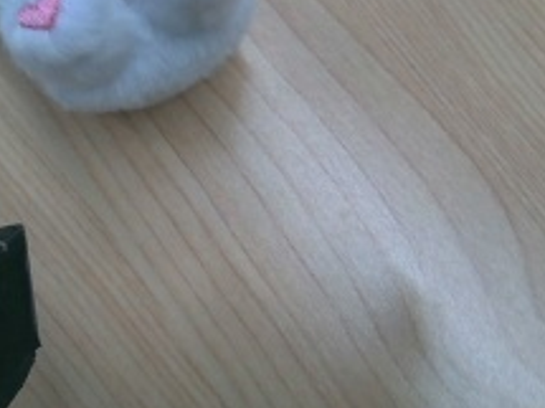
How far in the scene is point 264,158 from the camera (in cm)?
14.2

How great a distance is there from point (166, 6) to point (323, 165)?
5.6cm

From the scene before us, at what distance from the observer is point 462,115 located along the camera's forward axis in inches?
5.81

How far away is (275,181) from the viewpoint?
0.463 ft

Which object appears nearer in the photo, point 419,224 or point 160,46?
point 160,46

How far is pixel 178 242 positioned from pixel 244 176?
24 millimetres

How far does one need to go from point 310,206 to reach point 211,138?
31mm

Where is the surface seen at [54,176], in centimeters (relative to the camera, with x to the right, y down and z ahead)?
(-5.6, -0.7, 13.8)

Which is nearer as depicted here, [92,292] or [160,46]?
[160,46]

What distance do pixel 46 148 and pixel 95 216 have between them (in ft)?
0.074

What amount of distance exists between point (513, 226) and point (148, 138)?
0.314ft

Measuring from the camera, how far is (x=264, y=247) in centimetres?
13.7

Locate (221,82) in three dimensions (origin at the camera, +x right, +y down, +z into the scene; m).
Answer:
(-0.014, -0.032, 0.146)

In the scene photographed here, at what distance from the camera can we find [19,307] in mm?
81

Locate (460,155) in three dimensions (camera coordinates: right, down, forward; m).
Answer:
(0.048, -0.012, 0.145)

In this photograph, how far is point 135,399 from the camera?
0.421ft

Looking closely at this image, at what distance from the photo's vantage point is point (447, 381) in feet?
0.437

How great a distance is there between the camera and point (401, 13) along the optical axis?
153 mm

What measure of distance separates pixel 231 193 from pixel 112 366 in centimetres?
5.1

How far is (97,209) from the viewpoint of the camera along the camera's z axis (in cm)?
13.7
